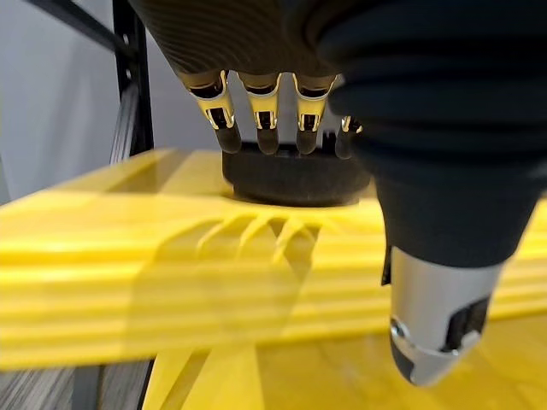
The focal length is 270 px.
Judging from the image, how far is the spot at pixel <7, 314> from the spot at pixel <187, 224>? Give it in mm.
Answer:
About 90mm apart.
Judging from the image, how far is the spot at pixel <321, 248> from the spot at pixel <132, 278>? Give it in mm.
Answer:
About 103mm apart.
Judging from the image, how far is the spot at pixel <348, 269> from the spot at pixel <118, 272>? Give it in mm.
Answer:
About 123mm apart.
How far does the camera sit from the spot at pixel <348, 269>? Give it in mm.
Answer:
That's 161mm.
How far does the camera sit from the spot at pixel <336, 58>? Give it in mm.
Answer:
60mm, roughly.
From where the camera stands, is the spot at pixel <187, 224> or the spot at pixel <118, 272> closer?
Answer:
It looks like the spot at pixel <118, 272> is nearer.
